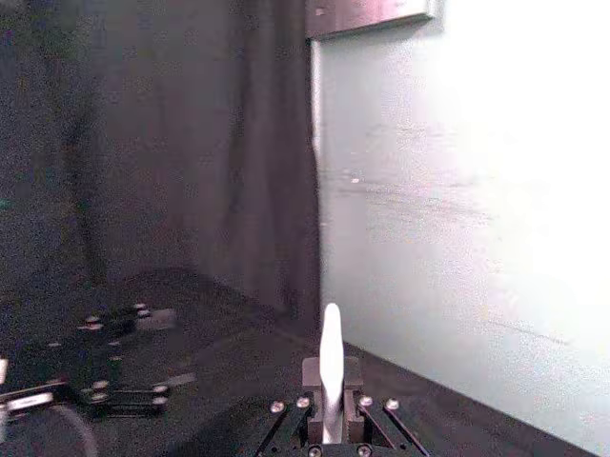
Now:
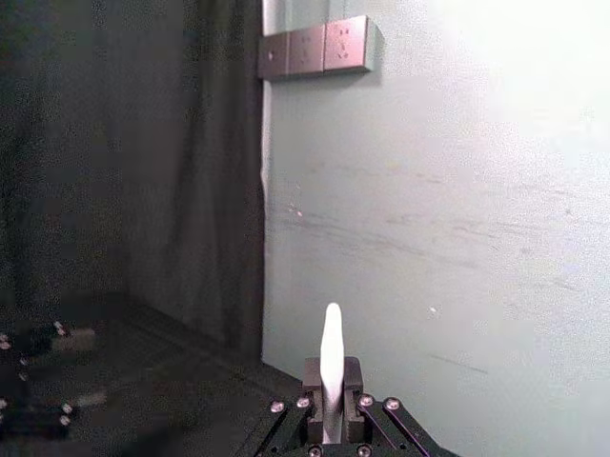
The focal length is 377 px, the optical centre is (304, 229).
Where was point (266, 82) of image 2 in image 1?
[315, 42]
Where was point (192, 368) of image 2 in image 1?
[264, 343]
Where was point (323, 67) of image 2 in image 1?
[378, 18]
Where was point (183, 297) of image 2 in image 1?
[242, 269]
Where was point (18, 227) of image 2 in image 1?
[87, 209]
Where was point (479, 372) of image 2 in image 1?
[557, 341]
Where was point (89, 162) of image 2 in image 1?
[144, 141]
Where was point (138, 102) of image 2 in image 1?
[187, 75]
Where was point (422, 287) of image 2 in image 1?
[492, 253]
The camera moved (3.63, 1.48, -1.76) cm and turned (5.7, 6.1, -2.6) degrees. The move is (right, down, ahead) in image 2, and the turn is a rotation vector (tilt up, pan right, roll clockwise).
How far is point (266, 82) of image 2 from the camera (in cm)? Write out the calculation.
Match in image 1: (315, 42)
Lens distortion: small
Corrected for the turn = (315, 42) rotated by (-5.7, -6.1, 2.6) degrees = (282, 86)
Parallax in x = 282 − 266 = 16 px
Pixels from centre = 282 − 304 = -22 px
Depth = (focal length × move right − pixels from centre × move ahead) / parallax = (377 × 3.63 − (-22) × (-1.76)) / 16 = (1368.51 − 38.72) / 16 = 1329.79 / 16 = 83.1 cm
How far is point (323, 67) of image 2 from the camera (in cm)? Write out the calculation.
Match in image 1: (378, 18)
Lens distortion: small
Corrected for the turn = (378, 18) rotated by (-5.7, -6.1, 2.6) degrees = (343, 70)
Parallax in x = 343 − 323 = 20 px
Pixels from centre = 343 − 304 = 39 px
Depth = (focal length × move right − pixels from centre × move ahead) / parallax = (377 × 3.63 − 39 × (-1.76)) / 20 = (1368.51 − (-68.64)) / 20 = 1437.15 / 20 = 71.9 cm
